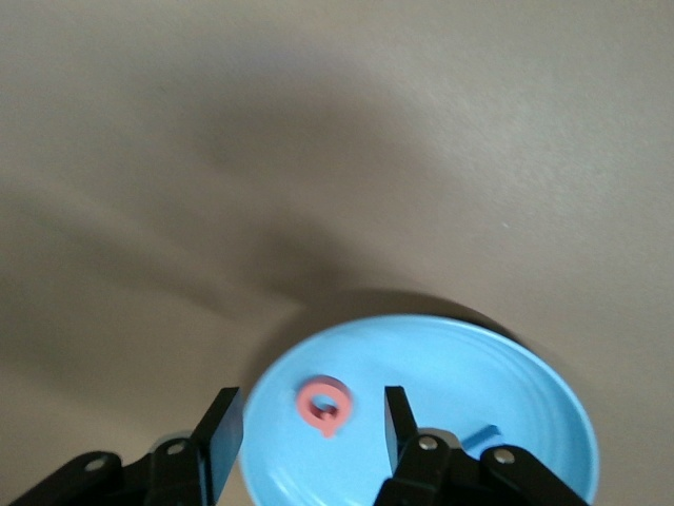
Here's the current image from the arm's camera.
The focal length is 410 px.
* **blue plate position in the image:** (527, 402)
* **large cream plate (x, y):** not in this picture
